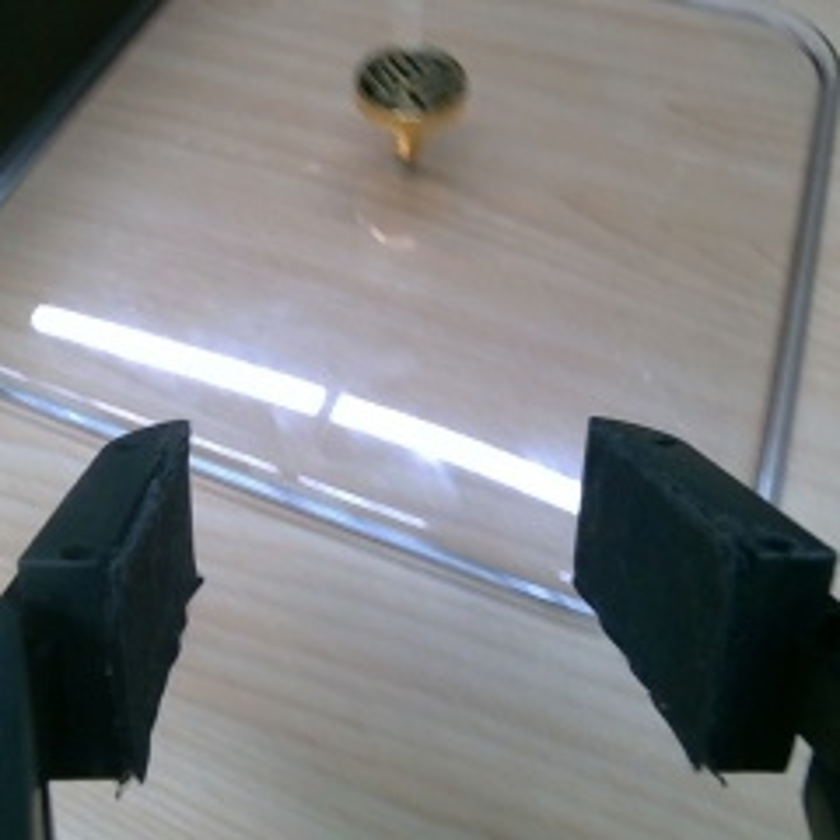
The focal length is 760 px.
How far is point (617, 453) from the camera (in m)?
0.090
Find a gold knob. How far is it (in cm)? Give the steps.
Pixel: (411, 78)
Edge pixels: (378, 124), (444, 52)
Size in the image = √((444 − 378)² + (124 − 52)²) = 98 px
Physical size ≈ 3.0 cm
Distance = focal length × physical size ÷ size in the image = 760 × 3.0 ÷ 98 = 23.3 cm
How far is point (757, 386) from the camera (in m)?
0.209
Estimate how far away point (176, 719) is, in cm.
17.4
